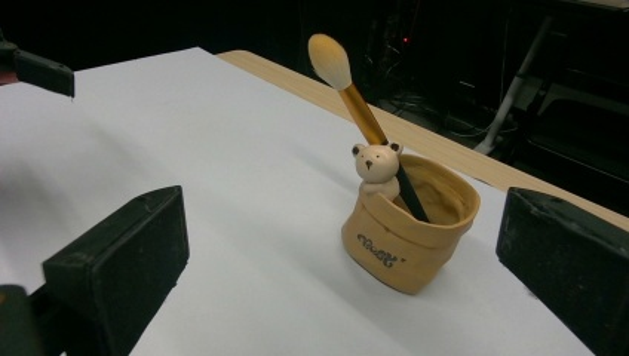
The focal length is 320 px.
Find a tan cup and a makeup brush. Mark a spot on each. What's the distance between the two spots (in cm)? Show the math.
Tan cup: pixel (401, 246), depth ≈ 21.1 cm
Makeup brush: pixel (328, 55), depth ≈ 19.4 cm
Gap across the image ≈ 12.8 cm
Depth gap = 21.1 - 19.4 = 1.7 cm
Distance = √(gap across the image² + depth gap²) = √(12.8² + 1.7²) = 12.9 cm
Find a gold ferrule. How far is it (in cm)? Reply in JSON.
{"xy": [361, 114], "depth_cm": 21.4}
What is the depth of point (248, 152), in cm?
36.7
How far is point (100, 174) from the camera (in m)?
0.320
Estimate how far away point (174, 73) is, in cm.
51.7
